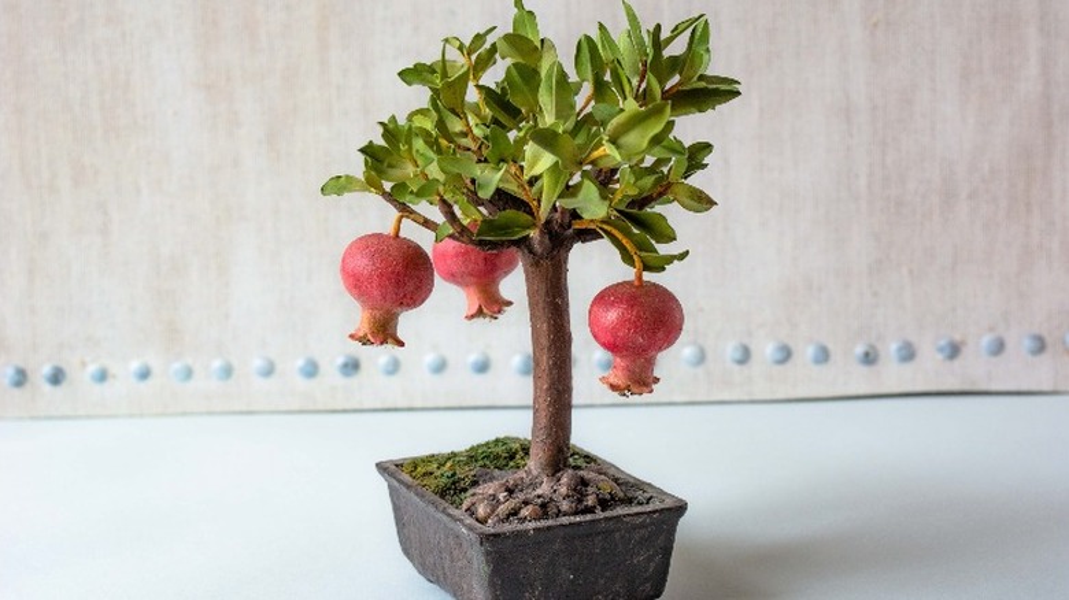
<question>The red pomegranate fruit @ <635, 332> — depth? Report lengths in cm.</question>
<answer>78.4</answer>
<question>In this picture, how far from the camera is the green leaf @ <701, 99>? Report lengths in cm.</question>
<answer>80.5</answer>
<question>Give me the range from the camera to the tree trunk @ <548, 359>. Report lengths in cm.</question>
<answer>82.7</answer>
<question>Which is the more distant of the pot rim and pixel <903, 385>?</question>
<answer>pixel <903, 385></answer>
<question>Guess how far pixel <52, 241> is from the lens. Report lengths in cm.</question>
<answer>117.9</answer>
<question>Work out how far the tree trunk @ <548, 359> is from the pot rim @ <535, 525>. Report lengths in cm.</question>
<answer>7.6</answer>
